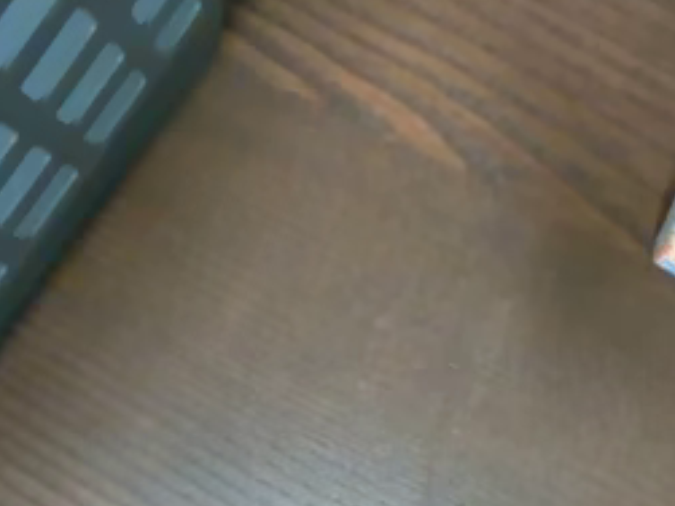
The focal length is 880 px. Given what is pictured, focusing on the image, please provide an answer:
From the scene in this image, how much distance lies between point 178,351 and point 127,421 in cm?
3.0

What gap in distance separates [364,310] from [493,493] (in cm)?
8.1

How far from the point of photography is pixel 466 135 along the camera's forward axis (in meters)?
0.329

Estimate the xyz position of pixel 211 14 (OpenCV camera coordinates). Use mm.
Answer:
(-41, -81, 322)

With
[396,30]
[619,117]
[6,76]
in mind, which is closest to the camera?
[6,76]

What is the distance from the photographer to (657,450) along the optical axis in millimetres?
293

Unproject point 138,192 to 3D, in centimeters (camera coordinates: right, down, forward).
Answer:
(-7.1, -2.1, 34.6)

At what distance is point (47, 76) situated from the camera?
0.250 metres

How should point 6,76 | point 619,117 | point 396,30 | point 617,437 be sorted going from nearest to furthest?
point 6,76, point 617,437, point 619,117, point 396,30

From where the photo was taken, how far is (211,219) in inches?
13.36

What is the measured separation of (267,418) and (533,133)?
0.469 ft

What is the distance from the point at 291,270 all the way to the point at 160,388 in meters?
0.063

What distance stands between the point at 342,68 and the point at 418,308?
0.096 metres

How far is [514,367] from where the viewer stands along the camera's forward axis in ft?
1.011

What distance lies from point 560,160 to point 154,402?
0.563 ft

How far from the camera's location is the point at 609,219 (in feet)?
1.027

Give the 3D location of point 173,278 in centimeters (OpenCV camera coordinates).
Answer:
(-5.7, 1.0, 33.7)

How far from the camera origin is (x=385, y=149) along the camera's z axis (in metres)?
0.333

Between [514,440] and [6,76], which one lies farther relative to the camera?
[514,440]

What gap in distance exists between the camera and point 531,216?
0.318 meters

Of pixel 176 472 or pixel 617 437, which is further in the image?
pixel 176 472

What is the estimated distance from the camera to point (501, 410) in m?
0.306

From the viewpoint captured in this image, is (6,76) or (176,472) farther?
(176,472)
